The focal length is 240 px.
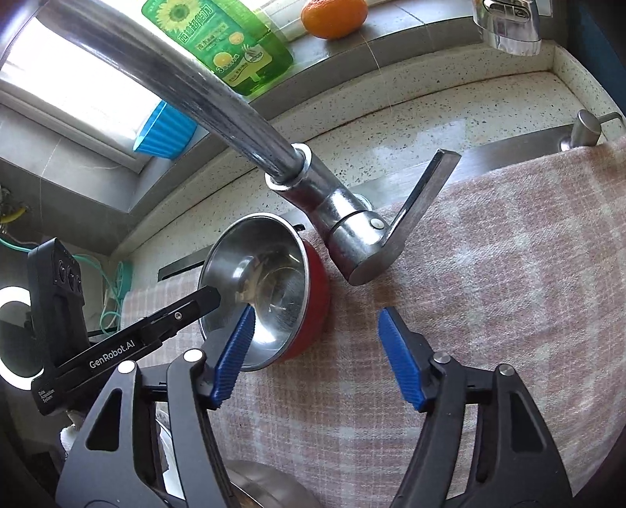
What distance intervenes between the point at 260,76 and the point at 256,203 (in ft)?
0.533

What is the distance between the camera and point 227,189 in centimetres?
35.0

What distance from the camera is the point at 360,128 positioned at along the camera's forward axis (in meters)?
0.251

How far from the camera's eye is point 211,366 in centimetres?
7.0

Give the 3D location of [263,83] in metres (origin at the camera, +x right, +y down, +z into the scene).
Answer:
(-0.058, -0.189, 0.227)

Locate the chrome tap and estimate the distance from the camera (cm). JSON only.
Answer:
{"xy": [336, 218], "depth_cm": 14.9}

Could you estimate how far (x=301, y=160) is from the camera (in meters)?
0.134

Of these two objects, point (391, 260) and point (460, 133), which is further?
point (460, 133)

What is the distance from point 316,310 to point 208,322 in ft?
0.313

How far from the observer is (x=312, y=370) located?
0.568 feet

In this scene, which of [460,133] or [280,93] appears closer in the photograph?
[460,133]

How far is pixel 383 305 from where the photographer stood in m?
0.161

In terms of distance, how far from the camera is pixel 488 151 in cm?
16.5

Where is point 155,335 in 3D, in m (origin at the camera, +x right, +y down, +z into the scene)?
(-0.091, 0.051, 0.111)

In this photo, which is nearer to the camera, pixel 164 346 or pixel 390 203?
pixel 390 203

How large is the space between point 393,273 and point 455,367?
10.3cm

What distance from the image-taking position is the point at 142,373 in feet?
0.203

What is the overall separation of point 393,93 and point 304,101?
0.101 m
